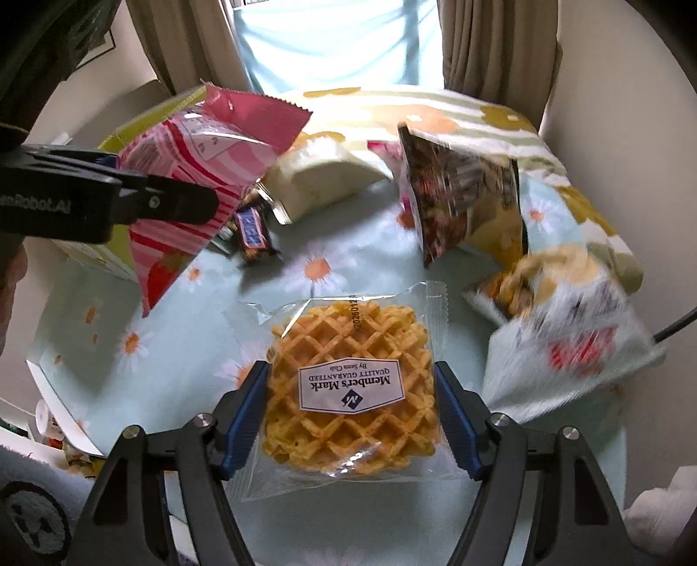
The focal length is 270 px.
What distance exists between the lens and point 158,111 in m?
0.270

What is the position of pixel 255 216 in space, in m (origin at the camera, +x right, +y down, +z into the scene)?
(-0.087, -0.077, 0.234)

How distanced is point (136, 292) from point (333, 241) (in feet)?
0.757

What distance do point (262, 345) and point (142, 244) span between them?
118 millimetres

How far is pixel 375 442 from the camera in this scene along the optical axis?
0.094 meters

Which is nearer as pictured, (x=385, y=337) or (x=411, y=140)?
(x=385, y=337)

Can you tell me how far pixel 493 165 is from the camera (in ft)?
0.504

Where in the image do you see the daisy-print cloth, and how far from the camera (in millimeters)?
(174, 357), 191 millimeters

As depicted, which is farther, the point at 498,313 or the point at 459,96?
the point at 459,96

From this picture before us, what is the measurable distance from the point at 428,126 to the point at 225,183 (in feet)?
2.699

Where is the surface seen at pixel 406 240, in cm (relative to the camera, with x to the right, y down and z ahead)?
(5.1, -5.0, 22.6)

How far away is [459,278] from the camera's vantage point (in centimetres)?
20.0

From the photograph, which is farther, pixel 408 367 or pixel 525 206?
pixel 525 206

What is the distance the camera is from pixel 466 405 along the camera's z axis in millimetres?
81

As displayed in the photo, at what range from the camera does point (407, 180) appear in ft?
0.640

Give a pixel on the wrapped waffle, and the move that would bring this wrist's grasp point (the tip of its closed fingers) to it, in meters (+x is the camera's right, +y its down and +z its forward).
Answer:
[348,391], offset (-0.001, 0.000, -0.029)

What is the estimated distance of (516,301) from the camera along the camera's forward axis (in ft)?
0.449

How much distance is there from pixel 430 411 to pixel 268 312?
0.145 m

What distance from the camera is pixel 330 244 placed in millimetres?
232
